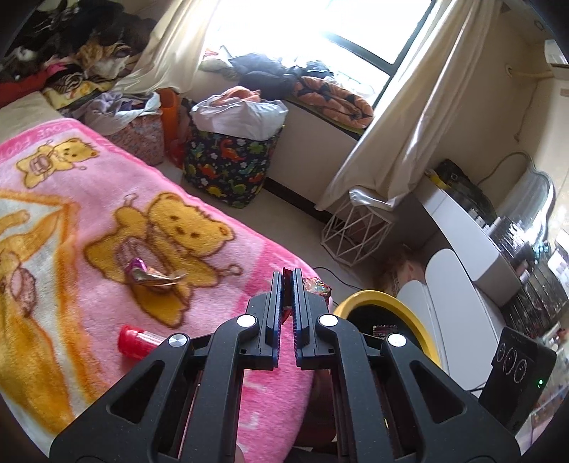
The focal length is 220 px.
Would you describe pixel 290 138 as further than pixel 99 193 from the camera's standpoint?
Yes

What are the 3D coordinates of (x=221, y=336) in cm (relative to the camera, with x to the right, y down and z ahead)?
(-2.2, 3.9, 6.8)

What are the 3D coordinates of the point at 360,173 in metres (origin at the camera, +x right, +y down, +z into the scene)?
(0.450, -0.311, 1.215)

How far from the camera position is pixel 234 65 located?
4.014 ft

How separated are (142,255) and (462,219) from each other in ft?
3.291

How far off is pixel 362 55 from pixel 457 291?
201.6 cm

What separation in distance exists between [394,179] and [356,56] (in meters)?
1.368

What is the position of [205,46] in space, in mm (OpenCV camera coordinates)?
(-547, -1245, 1052)

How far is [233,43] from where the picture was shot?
1406mm

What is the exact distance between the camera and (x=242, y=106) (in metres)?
0.909

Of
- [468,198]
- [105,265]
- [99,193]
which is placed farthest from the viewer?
[468,198]

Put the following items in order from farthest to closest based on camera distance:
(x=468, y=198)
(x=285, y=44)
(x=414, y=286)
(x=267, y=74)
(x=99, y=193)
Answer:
(x=285, y=44)
(x=267, y=74)
(x=468, y=198)
(x=414, y=286)
(x=99, y=193)

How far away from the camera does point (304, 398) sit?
21.4cm

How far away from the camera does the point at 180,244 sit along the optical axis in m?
0.284

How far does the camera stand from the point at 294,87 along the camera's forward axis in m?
1.190

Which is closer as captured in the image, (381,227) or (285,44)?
(381,227)

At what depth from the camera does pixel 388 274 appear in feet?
3.987

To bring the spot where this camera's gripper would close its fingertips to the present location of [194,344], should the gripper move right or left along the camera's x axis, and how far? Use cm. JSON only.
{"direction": "left", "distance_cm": 3.5}

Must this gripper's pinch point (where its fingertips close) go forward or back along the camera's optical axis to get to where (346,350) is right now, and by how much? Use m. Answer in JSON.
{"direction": "back", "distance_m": 0.069}

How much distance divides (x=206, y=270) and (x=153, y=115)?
3.985ft

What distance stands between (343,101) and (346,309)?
4.254 ft

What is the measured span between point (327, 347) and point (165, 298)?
0.225m

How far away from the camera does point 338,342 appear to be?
0.066 m

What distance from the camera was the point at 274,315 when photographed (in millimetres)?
84

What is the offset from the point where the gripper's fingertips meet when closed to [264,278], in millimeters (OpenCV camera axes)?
(-29, 41, 186)

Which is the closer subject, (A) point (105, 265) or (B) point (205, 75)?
(A) point (105, 265)

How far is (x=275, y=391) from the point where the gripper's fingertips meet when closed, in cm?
16.7
